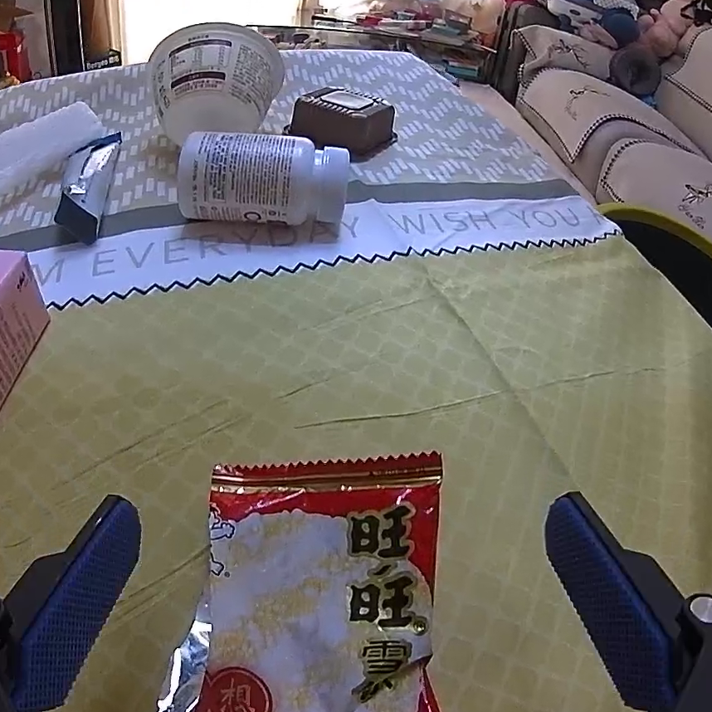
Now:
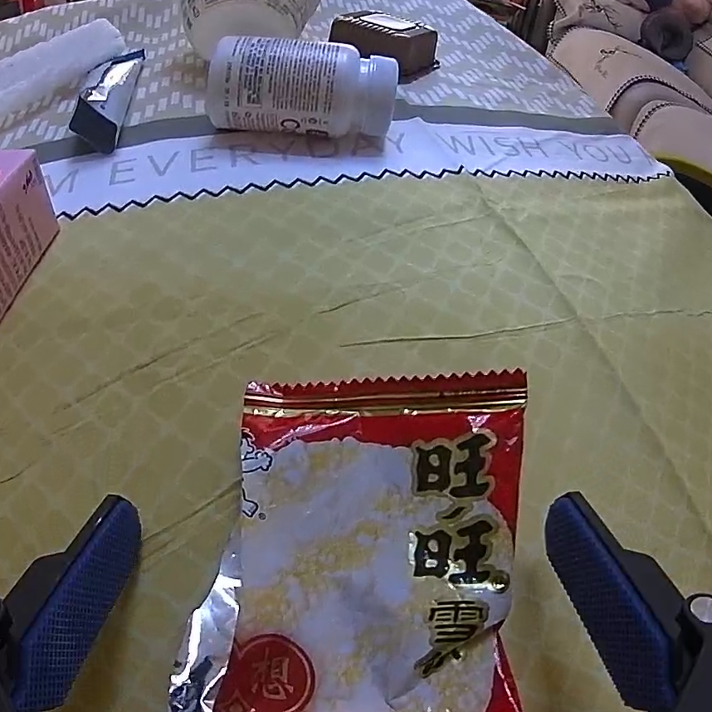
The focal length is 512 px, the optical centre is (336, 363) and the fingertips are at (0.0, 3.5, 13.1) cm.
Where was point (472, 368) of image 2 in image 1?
[399, 449]
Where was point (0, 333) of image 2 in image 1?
[3, 416]
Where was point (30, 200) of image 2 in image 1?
[23, 298]
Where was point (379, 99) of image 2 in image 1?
[332, 191]
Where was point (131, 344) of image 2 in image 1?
[117, 429]
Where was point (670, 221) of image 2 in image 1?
[613, 282]
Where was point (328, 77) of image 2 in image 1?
[284, 173]
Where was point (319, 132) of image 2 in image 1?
[279, 222]
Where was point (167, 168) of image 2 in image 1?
[143, 259]
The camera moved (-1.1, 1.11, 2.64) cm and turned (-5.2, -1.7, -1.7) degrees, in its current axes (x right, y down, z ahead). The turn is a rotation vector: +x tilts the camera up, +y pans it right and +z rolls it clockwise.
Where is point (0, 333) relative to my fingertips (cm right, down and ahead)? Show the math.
In image 1: (3, 416)
Lens distortion: too large to triangulate
Depth by eye ≈ 14.4 cm
Right of the camera ≈ -11.3 cm
Down from the camera ≈ -1.0 cm
From the fingertips = (right, down, depth) - fingertips = (-11.3, -1.0, 14.4) - (0.0, 3.5, 13.1) = (-11.3, -4.5, 1.3) cm
Would the fingertips close on that exact spot? no
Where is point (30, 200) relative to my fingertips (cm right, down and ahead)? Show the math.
In image 1: (23, 298)
Lens distortion: too large to triangulate
Depth by eye ≈ 14.8 cm
Right of the camera ≈ -10.7 cm
Down from the camera ≈ -5.7 cm
From the fingertips = (right, down, depth) - fingertips = (-10.7, -5.7, 14.8) - (0.0, 3.5, 13.1) = (-10.7, -9.2, 1.7) cm
Would the fingertips close on that exact spot? no
